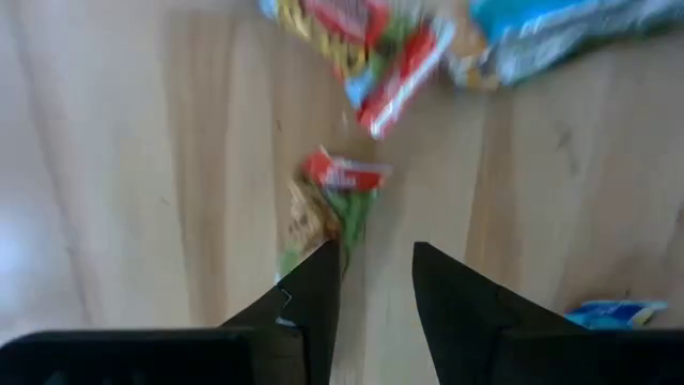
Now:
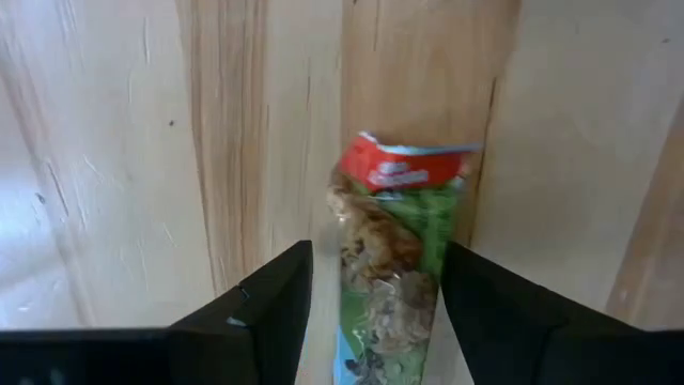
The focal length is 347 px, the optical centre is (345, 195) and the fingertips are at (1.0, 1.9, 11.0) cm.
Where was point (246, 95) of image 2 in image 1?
[212, 186]
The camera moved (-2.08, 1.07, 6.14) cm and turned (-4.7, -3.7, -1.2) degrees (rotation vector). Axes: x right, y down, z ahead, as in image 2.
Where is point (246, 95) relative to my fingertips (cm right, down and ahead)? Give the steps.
Same point in image 1: (212, 186)
Lens distortion: small
With the camera's turn undone = (212, 186) rotated by (4.7, 3.7, 1.2) degrees = (237, 155)
Disparity in y = 155 - 95 = 60 px
Pixels from centre = 155 - 195 = -40 px
Depth = (focal length * move down - pixels from centre * move ahead) / disparity = (347 * 1.07 - (-40) * 6.14) / 60 = (371.29 - (-245.6)) / 60 = 616.89 / 60 = 10.3 cm
Right of the camera = (x - centre x) * depth / focal length = (246 - 345) * 10.3 / 347 = -2.9 cm
Down from the camera = (y - centre y) * depth / focal length = (95 - 195) * 10.3 / 347 = -3.0 cm
From the fingertips = (right, down, depth) - fingertips = (-2.9, -3.0, 10.3) - (1.0, 1.9, 11.0) = (-3.9, -4.9, -0.7) cm
Would the fingertips close on that exact spot? no
